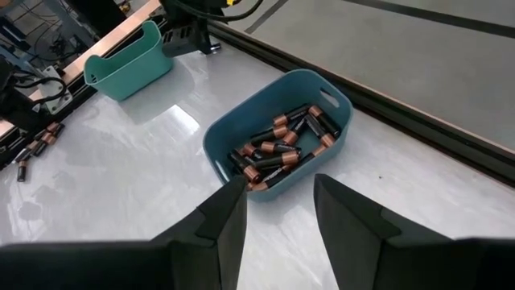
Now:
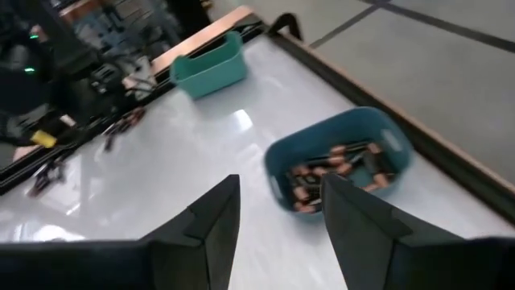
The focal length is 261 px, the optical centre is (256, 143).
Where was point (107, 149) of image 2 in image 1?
[22, 179]
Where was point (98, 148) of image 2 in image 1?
[11, 179]
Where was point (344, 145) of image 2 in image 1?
[286, 114]
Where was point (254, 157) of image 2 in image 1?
[197, 149]
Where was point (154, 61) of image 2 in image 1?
[65, 69]
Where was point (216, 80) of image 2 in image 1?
[139, 75]
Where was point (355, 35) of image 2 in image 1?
[281, 20]
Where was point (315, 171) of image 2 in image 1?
[261, 147]
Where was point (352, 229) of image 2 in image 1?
on the gripper
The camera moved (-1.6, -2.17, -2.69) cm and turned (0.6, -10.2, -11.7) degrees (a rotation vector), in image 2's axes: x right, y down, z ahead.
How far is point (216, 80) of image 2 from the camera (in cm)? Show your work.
Match in image 1: (139, 75)
Lens distortion: small
Without the rotation = (139, 75) rotated by (-0.6, 10.2, 11.7) degrees = (206, 65)
Parallax in y = 65 - 80 = -15 px
Pixels from centre = 65 - 143 = -78 px
Depth = (focal length * move down - pixels from centre * move ahead) / parallax = (261 * (-2.17) - (-78) * (-2.69)) / (-15) = (-566.37 - 209.82) / (-15) = -776.19 / (-15) = 51.7 cm
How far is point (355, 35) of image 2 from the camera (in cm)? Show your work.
Match in image 1: (281, 20)
Lens distortion: small
Without the rotation = (281, 20) rotated by (-0.6, 10.2, 11.7) degrees = (354, 31)
Parallax in y = 31 - 35 = -4 px, too small to triangulate
Depth by eye: about 186.1 cm
